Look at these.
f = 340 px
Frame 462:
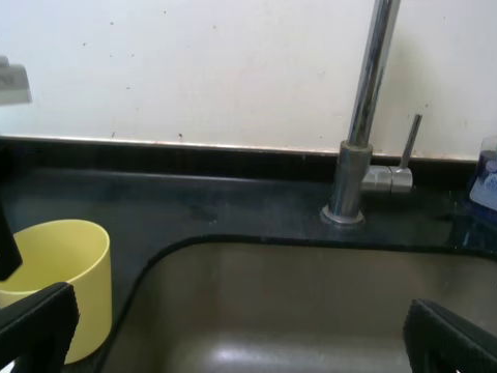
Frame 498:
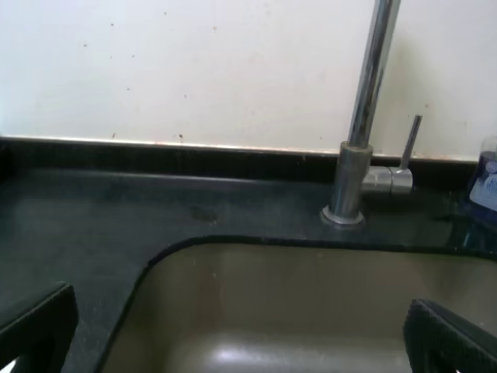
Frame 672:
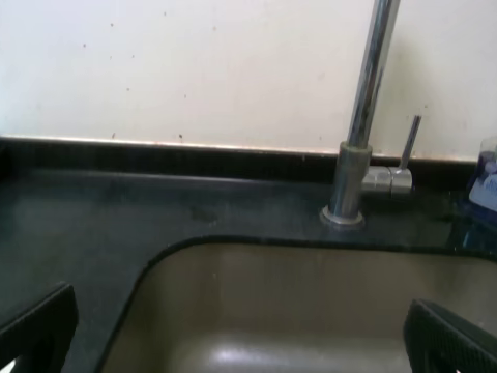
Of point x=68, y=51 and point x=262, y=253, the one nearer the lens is point x=262, y=253.
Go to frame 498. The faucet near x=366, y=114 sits 0.358 m from the camera.
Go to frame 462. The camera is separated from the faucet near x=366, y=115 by 0.358 m.
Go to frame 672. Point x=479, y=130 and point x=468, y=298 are 0.237 m apart.
